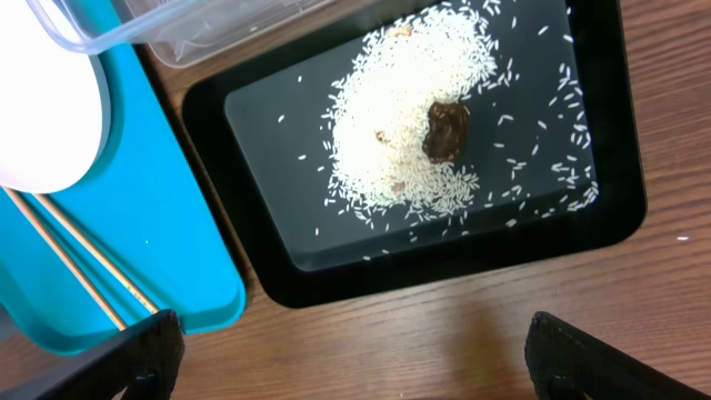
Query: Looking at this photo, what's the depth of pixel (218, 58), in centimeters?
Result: about 27.3 cm
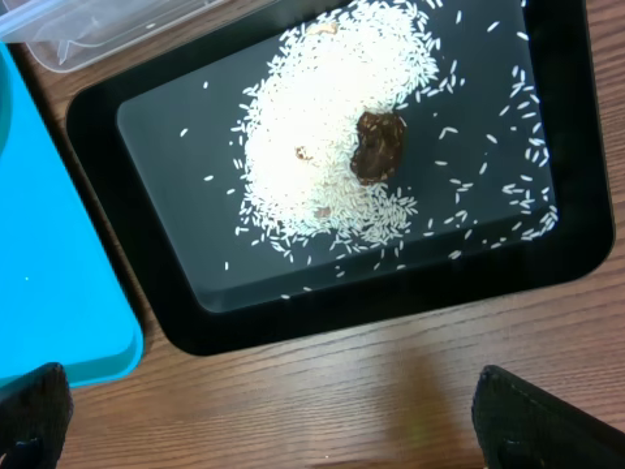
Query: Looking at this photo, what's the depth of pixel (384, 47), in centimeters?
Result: about 24.1 cm
